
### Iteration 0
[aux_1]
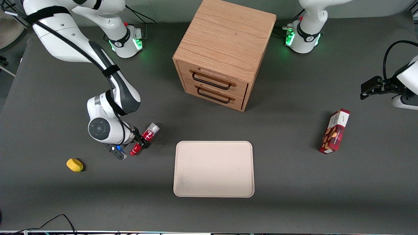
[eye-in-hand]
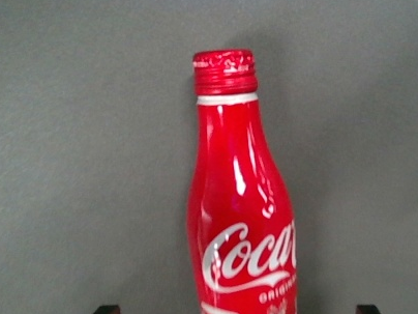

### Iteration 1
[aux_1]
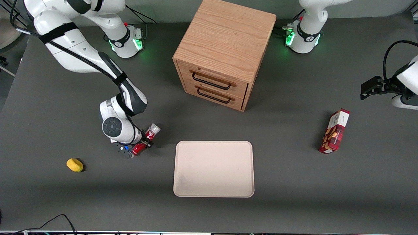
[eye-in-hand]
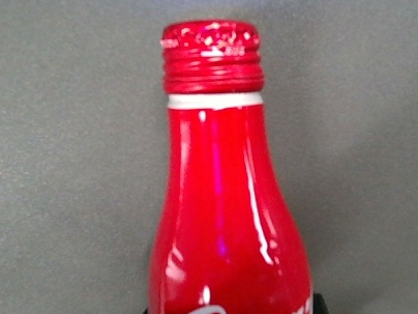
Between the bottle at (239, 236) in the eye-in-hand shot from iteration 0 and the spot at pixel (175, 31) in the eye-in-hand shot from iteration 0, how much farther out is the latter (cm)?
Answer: ~2.9 cm.
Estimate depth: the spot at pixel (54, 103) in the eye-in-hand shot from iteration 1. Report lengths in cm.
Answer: ~13.9 cm.
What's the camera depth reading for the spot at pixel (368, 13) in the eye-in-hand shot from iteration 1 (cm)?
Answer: ~12.9 cm.
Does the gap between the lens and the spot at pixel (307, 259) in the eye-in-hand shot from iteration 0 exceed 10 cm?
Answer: Yes.
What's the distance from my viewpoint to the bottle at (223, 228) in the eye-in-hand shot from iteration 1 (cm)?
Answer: ~9.8 cm.
